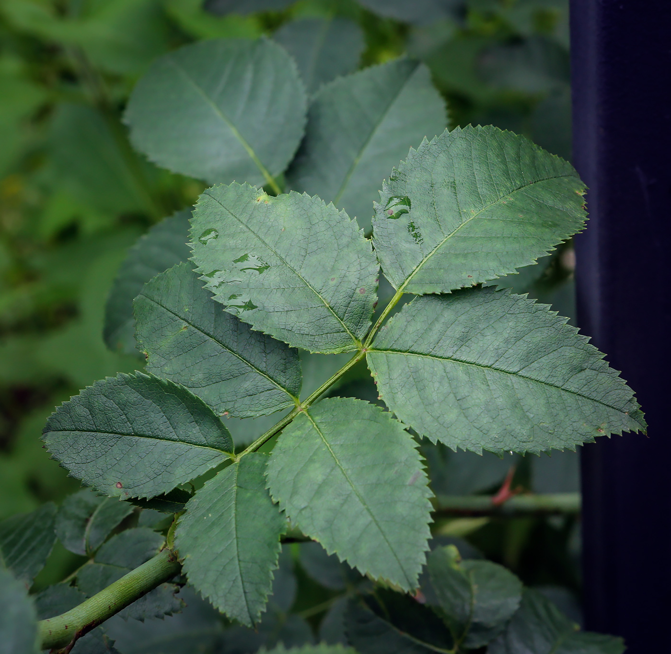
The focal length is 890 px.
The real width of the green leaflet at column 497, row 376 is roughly 2.9 cm.
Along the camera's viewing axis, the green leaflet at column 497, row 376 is 16.2 cm out.
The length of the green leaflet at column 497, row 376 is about 5.0 cm.
